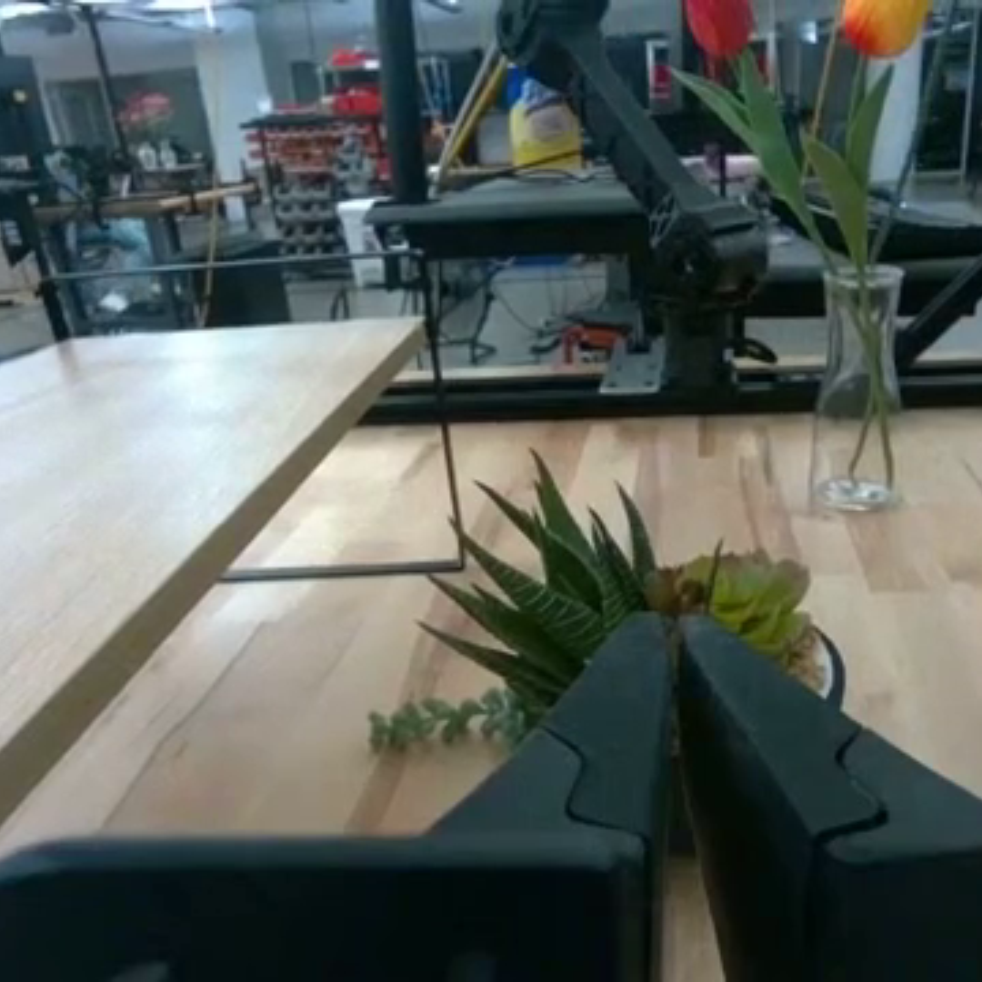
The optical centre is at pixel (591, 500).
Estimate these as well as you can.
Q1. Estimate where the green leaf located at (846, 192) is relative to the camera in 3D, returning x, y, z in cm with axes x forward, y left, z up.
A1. (50.0, -14.5, 17.4)

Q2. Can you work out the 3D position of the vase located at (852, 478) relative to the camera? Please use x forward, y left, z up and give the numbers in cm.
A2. (58.3, -17.2, 1.4)

